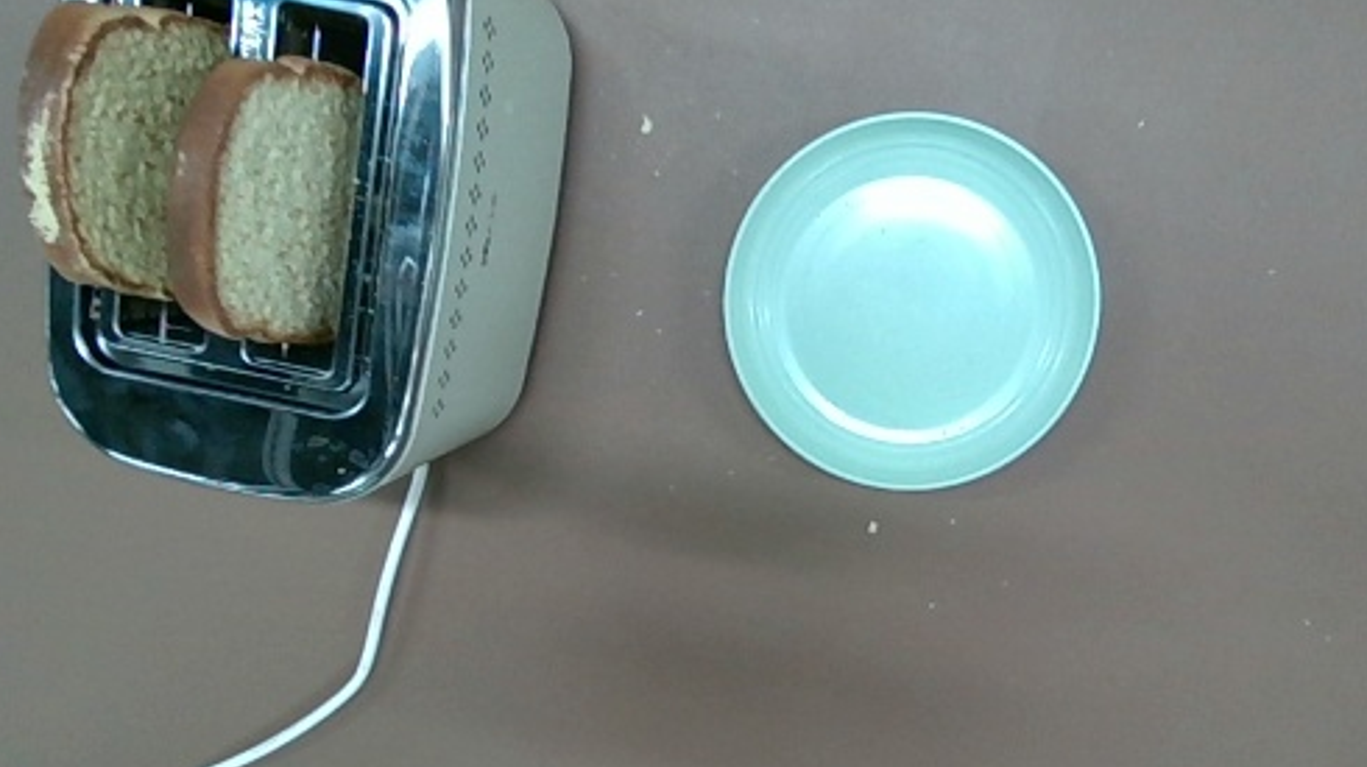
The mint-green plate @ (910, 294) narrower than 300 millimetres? Yep
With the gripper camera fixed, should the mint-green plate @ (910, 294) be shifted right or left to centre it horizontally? Left
